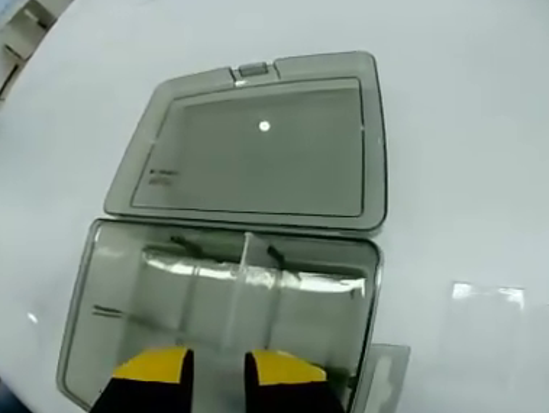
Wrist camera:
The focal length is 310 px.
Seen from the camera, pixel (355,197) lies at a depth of 5.6 inches.
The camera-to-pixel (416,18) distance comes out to 8.1 inches.
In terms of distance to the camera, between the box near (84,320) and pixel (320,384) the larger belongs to the box near (84,320).
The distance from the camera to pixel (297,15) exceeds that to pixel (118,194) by 2.7 inches.
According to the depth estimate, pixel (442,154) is 6.4 inches from the camera.
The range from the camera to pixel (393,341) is 5.4 inches.
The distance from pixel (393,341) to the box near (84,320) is 6.9 inches.
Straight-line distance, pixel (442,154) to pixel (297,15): 7.3 inches.
